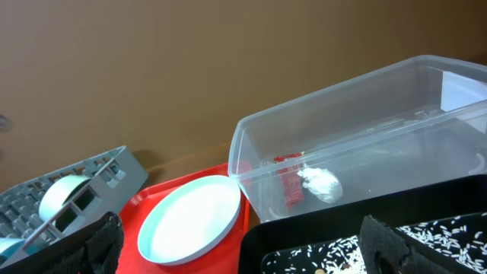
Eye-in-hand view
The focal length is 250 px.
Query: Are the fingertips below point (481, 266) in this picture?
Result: No.
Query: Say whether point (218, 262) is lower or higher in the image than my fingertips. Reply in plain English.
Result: Point (218, 262) is lower in the image.
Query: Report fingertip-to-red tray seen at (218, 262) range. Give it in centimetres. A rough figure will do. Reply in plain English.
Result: Straight-line range from the fingertips to the red tray: 26 cm.
